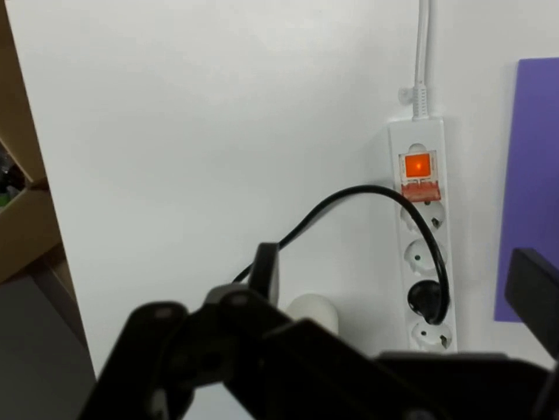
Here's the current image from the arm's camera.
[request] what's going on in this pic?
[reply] A black gripper is over a white table that has a power strip with its orange switch lit and one black plug inserted, with a purple flat item on the right and a cardboard box on the left.
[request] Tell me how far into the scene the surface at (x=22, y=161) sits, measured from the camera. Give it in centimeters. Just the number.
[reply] 79.3
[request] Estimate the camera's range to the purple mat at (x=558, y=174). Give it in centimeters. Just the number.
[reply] 37.9
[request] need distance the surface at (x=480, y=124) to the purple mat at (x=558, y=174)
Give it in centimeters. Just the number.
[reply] 8.6
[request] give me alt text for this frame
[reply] Wrist camera view of a white power strip with a black cable plugged in, on a white table beside a purple sheet.
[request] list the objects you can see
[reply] White power strip with a lit switch, black plug and cable, flat purple item, round white object, part of a cardboard box, and the black gripper.
